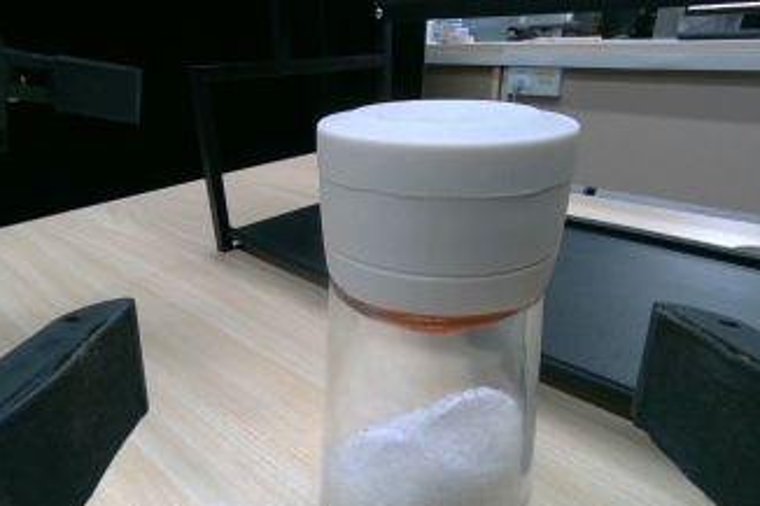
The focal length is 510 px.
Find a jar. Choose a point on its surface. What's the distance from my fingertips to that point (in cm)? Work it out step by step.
Where the fingertips would meet: pixel (380, 309), depth ≈ 11.2 cm
Jar: pixel (441, 339), depth ≈ 11.4 cm
Ahead = object depth - fingertip depth = 11.4 - 11.2 = 0.2 cm
Right of the fingertips ≈ 1.4 cm
Down from the fingertips ≈ 0.7 cm
Distance = √(ahead² + right² + down²) = √(0.2² + 1.4² + 0.7²) = 1.6 cm
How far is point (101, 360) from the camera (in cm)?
7.8
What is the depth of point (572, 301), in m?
0.304
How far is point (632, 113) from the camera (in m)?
1.448
